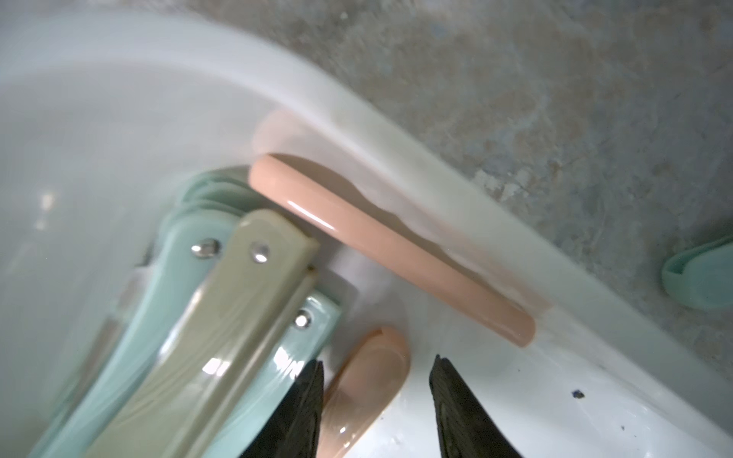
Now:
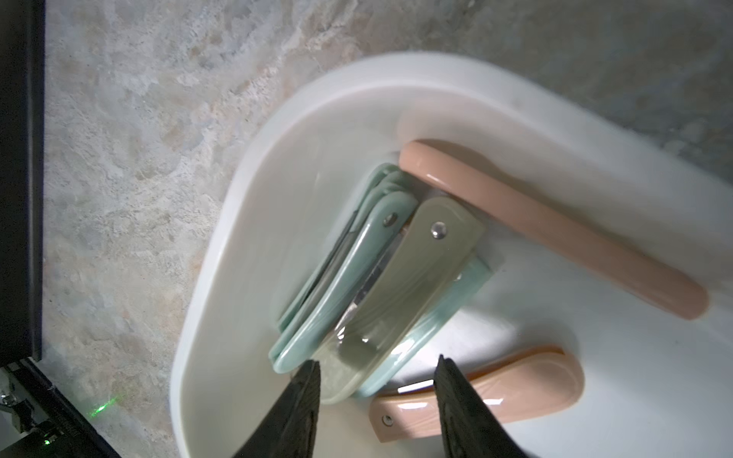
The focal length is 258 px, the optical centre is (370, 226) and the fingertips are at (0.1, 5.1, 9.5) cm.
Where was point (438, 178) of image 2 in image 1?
[296, 203]
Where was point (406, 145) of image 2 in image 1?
[258, 158]
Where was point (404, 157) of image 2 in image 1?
[255, 173]
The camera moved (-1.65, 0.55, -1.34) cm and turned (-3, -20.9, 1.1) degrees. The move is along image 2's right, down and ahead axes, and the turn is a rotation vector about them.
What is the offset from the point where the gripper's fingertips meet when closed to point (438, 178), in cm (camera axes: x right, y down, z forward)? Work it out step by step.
Same point in image 1: (296, 203)
Lens distortion: small
With the camera's turn undone = (296, 203) rotated by (3, 20.9, -1.1) degrees = (391, 191)
Parallax in x = 391 - 438 = -47 px
Pixels from centre = 391 - 370 = 21 px
Depth = (focal length · move right - pixels from centre · move ahead) / parallax = (258 · (-1.65) - 21 · (-1.34)) / (-47) = (-425.7 - (-28.14)) / (-47) = -397.56 / (-47) = 8.5 cm
Right of the camera = (x - centre x) · depth / focal length = (438 - 370) · 8.5 / 258 = 2.2 cm
Down from the camera = (y - centre y) · depth / focal length = (178 - 226) · 8.5 / 258 = -1.6 cm
From the fingertips = (right, down, depth) - fingertips = (2.2, -1.6, 8.5) - (0.1, 5.1, 9.5) = (2.1, -6.7, -1.0) cm
Would closing now pinch that exact spot? no
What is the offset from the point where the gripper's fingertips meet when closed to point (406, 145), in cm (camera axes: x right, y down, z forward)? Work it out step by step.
Same point in image 1: (258, 158)
Lens distortion: small
With the camera's turn undone = (258, 158) rotated by (3, 20.9, -1.1) degrees = (356, 151)
Parallax in x = 356 - 406 = -50 px
Pixels from centre = 356 - 370 = -14 px
Depth = (focal length · move right - pixels from centre · move ahead) / parallax = (258 · (-1.65) - (-14) · (-1.34)) / (-50) = (-425.7 - 18.76) / (-50) = -444.46 / (-50) = 8.9 cm
Right of the camera ≈ 1.2 cm
Down from the camera ≈ -2.6 cm
From the fingertips = (right, down, depth) - fingertips = (1.2, -2.6, 8.9) - (0.1, 5.1, 9.5) = (1.1, -7.7, -0.6) cm
Would closing now pinch that exact spot? no
